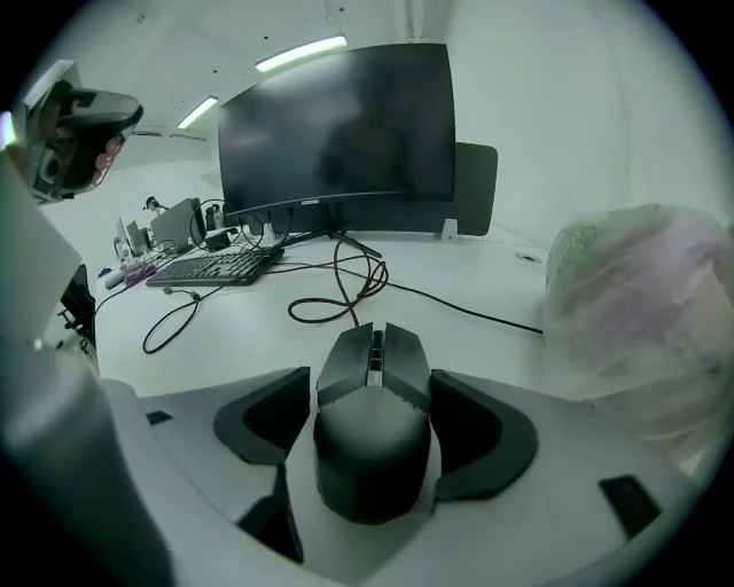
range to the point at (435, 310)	19.4 cm
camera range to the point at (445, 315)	18.3 cm
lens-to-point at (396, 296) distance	22.2 cm
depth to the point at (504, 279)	25.2 cm
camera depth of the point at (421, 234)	51.6 cm
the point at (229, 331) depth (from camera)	16.9 cm
